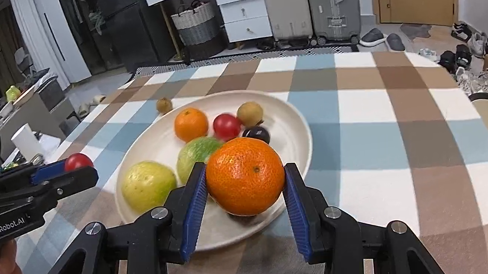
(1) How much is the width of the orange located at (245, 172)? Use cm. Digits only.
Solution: 3.8
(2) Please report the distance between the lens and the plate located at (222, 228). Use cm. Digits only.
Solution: 16.2
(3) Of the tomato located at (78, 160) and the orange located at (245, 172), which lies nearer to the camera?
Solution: orange
